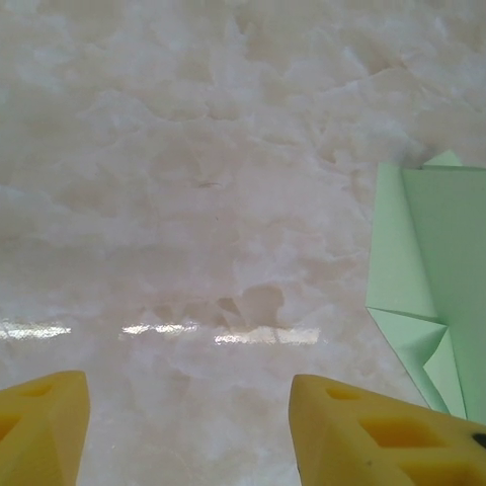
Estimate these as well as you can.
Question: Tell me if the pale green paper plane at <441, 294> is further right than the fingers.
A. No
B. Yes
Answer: B.

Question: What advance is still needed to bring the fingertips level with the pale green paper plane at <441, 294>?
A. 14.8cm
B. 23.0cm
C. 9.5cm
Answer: A.

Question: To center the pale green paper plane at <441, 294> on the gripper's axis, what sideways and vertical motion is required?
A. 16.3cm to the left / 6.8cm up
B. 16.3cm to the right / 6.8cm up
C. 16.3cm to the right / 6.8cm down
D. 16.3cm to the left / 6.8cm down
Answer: C.

